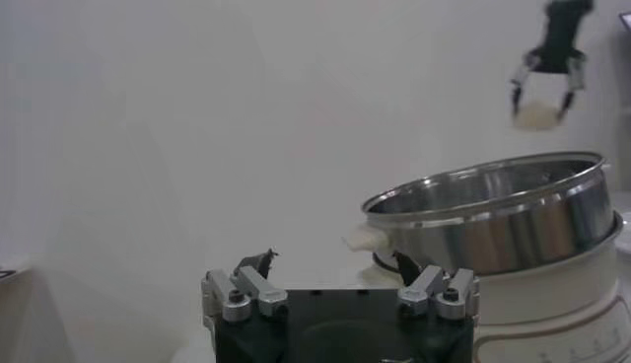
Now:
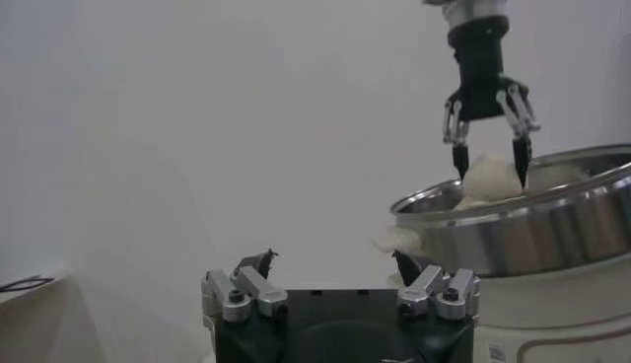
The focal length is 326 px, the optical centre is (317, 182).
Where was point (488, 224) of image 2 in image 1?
[453, 227]
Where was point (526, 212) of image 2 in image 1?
[488, 216]
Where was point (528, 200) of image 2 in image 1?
[491, 205]
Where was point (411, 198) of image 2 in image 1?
[382, 196]
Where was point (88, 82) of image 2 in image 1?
[54, 66]
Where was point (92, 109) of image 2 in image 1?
[58, 95]
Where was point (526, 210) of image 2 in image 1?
[489, 215]
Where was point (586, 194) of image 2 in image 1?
[542, 201]
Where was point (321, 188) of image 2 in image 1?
[298, 183]
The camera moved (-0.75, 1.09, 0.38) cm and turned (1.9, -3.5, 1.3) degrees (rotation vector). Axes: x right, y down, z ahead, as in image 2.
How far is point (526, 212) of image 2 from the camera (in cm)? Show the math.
In image 1: (488, 216)
Lens distortion: small
Corrected for the turn = (488, 216) rotated by (-1.9, 3.5, -1.3) degrees = (516, 224)
Shift in y = 224 − 212 = 12 px
Pixels from centre = 224 − 182 = 42 px
Depth = (focal length × move down − pixels from centre × move ahead) / shift = (326 × 1.09 − 42 × 0.38) / 12 = (355.34 − 15.96) / 12 = 339.38 / 12 = 28.3 cm
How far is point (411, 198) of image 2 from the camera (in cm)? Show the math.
In image 1: (382, 196)
Lens distortion: small
Corrected for the turn = (382, 196) rotated by (-1.9, 3.5, -1.3) degrees = (404, 205)
Shift in x = 404 − 411 = -7 px, too small to triangulate
Estimated depth ≈ 50.6 cm
